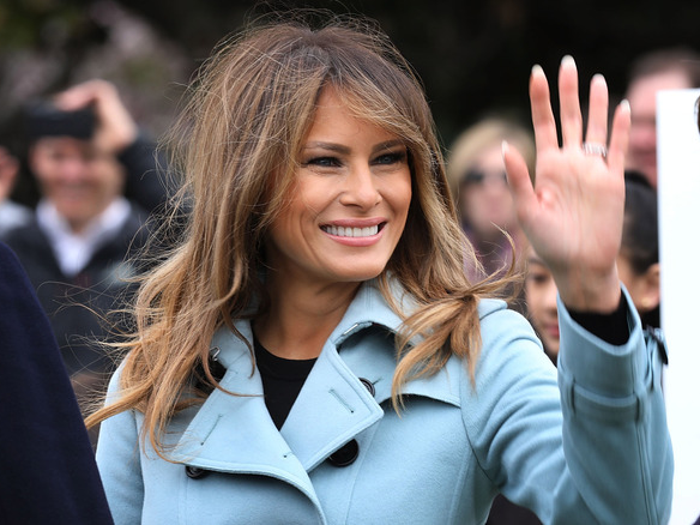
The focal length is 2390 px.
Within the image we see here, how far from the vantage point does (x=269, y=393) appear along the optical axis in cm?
495

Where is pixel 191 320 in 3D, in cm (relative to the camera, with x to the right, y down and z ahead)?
(-34, 12, 510)

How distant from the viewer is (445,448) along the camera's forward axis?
445 cm

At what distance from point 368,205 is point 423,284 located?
1.16 ft

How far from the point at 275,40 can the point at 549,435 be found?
143cm

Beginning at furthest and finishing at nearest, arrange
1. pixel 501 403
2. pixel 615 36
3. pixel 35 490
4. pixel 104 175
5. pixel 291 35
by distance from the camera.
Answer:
pixel 615 36
pixel 104 175
pixel 291 35
pixel 501 403
pixel 35 490

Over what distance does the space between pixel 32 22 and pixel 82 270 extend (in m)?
9.55

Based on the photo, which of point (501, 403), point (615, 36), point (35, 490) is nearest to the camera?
point (35, 490)

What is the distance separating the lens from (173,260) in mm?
5363

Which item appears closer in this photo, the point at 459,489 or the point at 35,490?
the point at 35,490

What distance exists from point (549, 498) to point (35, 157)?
7.56 meters

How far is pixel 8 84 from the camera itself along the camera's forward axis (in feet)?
100

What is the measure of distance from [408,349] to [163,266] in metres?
0.90

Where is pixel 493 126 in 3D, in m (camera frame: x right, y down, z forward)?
(0.74, -0.71, 12.39)

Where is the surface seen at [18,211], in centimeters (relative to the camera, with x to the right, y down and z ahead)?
(-199, -31, 1440)

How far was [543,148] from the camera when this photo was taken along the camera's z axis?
367 cm

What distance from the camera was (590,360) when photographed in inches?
141

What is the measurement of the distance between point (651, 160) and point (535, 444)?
5.32m

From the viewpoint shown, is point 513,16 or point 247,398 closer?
point 247,398

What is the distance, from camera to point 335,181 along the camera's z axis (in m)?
4.78

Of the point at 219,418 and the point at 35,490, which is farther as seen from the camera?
the point at 219,418

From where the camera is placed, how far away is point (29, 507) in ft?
10.1

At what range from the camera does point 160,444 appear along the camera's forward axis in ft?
15.7
